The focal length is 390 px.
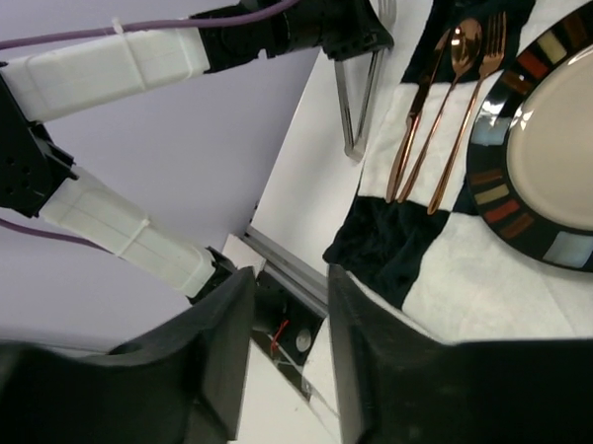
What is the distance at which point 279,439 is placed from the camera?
1.645 ft

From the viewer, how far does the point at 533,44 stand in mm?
333

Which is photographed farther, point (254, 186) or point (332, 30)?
point (254, 186)

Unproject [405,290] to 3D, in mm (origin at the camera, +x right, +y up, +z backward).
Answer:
(109, -69, -388)

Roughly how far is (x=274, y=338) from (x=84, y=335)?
41.5 cm

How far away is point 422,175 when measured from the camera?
1.393 feet

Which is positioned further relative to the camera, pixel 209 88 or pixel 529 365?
pixel 209 88

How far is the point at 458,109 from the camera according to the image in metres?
0.407

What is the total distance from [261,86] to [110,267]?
0.453 metres

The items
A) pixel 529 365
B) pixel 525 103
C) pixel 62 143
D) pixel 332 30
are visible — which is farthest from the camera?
pixel 62 143

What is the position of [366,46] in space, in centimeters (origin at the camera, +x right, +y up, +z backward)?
(8.8, 22.2, -49.1)

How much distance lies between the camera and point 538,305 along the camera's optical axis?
284mm

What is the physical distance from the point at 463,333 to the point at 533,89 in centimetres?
22.0

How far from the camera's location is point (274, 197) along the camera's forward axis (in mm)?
717

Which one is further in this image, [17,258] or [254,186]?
[254,186]

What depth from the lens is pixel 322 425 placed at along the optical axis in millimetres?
453

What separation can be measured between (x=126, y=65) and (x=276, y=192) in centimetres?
37.5

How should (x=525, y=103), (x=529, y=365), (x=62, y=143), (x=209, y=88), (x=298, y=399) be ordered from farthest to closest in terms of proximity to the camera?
(x=209, y=88), (x=62, y=143), (x=298, y=399), (x=525, y=103), (x=529, y=365)

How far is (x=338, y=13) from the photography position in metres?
0.456

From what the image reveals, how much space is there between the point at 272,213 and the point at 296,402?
32.0 cm

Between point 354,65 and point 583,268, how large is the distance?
477mm

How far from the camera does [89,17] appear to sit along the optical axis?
0.628 m

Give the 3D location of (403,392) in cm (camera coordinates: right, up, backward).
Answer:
(1.3, -2.0, -4.5)
